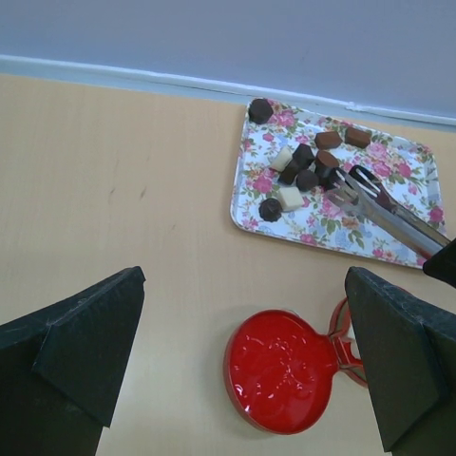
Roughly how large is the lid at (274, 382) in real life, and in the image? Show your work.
Actual size ≈ 10.8 cm
Edges: (260, 427), (297, 316)
Size in the image = √((297 − 260)² + (427 − 316)²) = 117 px
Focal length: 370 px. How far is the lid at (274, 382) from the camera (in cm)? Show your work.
Distance from the camera = focal length × actual size / size in the image = 370 × 10.8 / 117 = 34.2 cm
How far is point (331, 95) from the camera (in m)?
0.584
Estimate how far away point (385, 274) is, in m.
0.464
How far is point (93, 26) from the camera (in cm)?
44.9
